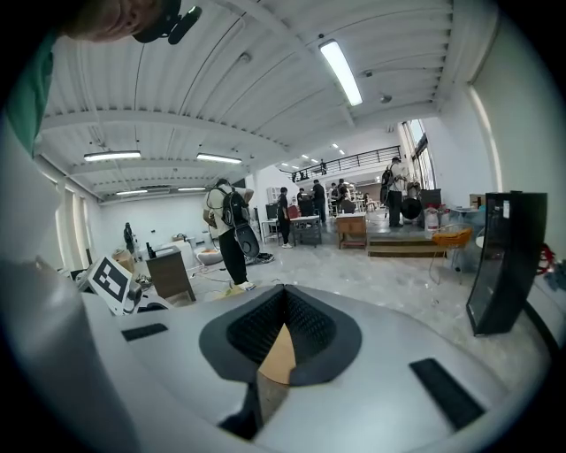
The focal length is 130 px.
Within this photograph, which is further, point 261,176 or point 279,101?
point 261,176

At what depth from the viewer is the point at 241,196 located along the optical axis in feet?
5.98

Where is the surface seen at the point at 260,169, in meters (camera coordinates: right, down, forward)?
(-0.971, -1.879, 4.791)

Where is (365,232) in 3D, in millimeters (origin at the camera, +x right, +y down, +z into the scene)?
(1809, 294, 2774)

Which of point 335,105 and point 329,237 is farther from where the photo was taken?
point 329,237

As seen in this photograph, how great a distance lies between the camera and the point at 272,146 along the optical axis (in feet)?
11.30

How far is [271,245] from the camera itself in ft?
14.61

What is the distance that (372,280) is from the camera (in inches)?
63.00

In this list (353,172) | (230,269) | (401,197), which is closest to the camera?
(230,269)

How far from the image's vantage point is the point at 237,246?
1.74 meters

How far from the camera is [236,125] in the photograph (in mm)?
2400

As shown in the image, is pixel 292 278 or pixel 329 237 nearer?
pixel 292 278

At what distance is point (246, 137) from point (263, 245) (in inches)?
132.29

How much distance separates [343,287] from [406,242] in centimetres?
183.5

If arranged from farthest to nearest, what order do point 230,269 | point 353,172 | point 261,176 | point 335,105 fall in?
point 353,172 → point 261,176 → point 335,105 → point 230,269

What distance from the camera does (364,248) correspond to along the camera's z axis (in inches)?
110.72

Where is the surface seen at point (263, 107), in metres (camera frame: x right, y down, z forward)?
(-0.428, -2.061, 2.015)

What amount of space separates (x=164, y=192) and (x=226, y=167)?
3.23 m

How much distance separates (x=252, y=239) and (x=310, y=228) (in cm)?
242.1

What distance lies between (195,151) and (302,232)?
3.90 m

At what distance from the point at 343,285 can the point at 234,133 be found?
3485 mm

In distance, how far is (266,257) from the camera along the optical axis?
3.08 m

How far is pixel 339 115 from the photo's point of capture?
243.2cm
